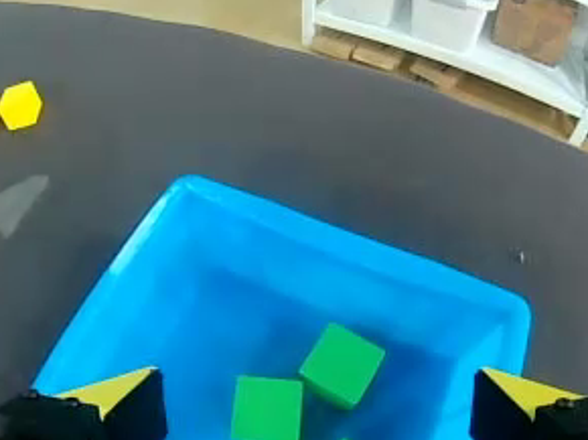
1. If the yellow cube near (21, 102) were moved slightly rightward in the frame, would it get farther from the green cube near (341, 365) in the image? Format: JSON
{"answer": "no"}
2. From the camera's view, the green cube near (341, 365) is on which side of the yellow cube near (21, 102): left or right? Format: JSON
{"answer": "right"}
